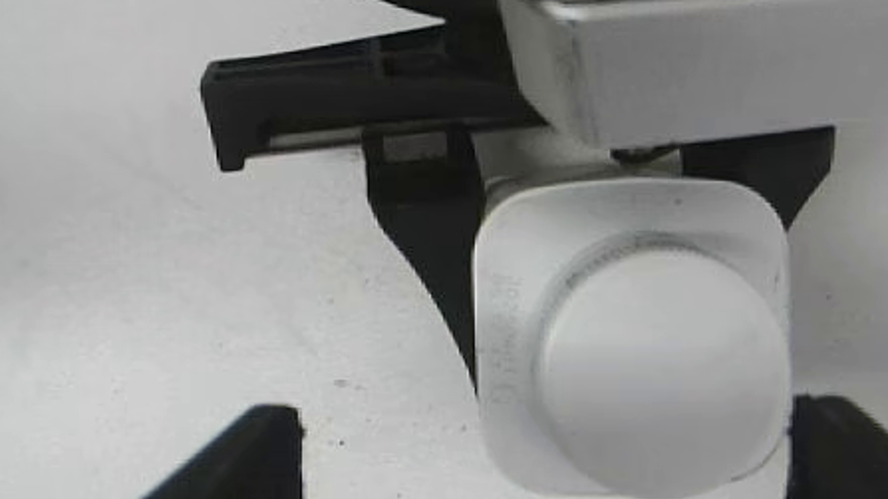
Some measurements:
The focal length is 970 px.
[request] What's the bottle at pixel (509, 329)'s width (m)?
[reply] 0.056 m or so.
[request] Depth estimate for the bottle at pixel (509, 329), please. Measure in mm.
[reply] Looks like 175 mm.
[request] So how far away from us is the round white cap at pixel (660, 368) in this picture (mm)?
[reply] Roughly 154 mm.
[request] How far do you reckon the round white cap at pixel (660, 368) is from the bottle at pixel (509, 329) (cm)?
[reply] Estimated: 3.3 cm.
